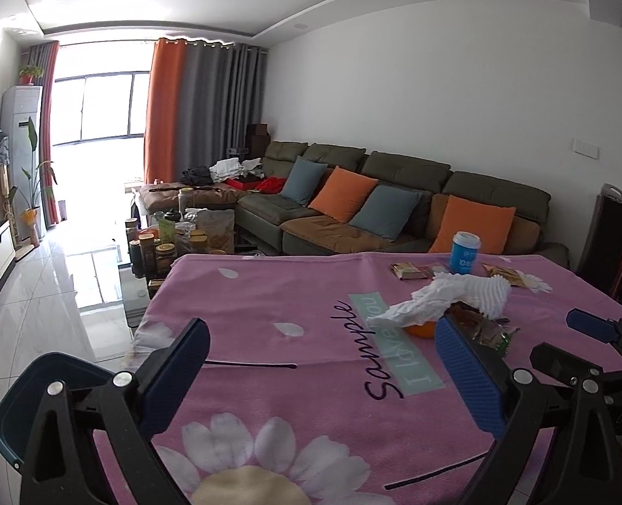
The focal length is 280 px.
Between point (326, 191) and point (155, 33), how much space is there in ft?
9.820

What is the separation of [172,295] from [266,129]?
359.5 cm

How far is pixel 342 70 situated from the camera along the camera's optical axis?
2355mm

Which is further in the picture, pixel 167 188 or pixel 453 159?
pixel 167 188

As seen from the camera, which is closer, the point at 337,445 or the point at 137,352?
the point at 337,445

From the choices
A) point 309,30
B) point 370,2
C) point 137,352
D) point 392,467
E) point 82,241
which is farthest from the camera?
point 309,30

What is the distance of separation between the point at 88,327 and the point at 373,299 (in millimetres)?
1593

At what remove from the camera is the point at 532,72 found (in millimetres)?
1070

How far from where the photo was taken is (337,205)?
6.506 feet

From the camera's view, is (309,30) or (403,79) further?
(309,30)

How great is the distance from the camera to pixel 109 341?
1121 mm

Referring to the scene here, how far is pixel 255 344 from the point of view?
0.924 ft

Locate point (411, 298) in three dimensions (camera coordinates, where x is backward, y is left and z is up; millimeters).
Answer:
(-396, -149, -70)

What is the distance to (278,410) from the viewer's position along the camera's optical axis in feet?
0.679

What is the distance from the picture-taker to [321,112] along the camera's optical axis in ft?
8.834

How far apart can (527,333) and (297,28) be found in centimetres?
356.9

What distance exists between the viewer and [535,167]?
127.0 centimetres

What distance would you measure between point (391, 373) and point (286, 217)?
5.777ft

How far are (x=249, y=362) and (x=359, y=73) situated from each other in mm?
2694

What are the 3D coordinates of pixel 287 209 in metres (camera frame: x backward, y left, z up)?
(-2.086, 0.174, 0.324)

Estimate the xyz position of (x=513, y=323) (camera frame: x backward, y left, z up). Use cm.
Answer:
(-33.1, -30.5, -11.2)

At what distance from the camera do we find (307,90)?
110.71 inches

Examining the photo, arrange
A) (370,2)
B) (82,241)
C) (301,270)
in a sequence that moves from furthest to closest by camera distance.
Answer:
(82,241)
(370,2)
(301,270)
